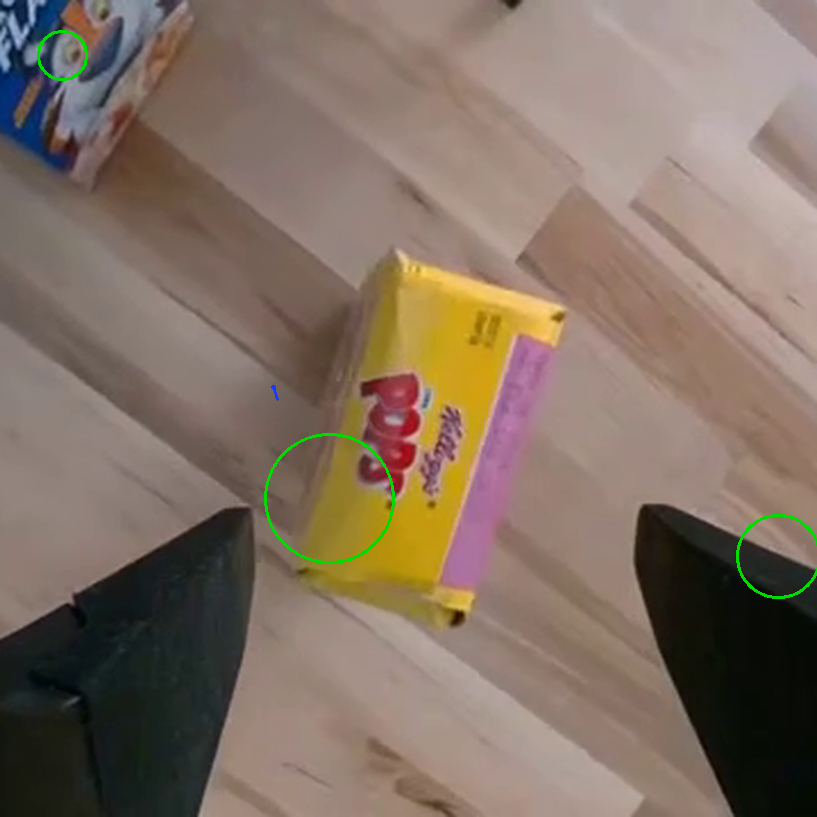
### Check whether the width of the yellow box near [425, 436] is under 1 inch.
No

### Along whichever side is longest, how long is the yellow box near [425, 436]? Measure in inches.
2.8 inches

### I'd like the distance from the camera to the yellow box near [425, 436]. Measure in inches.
5.9 inches

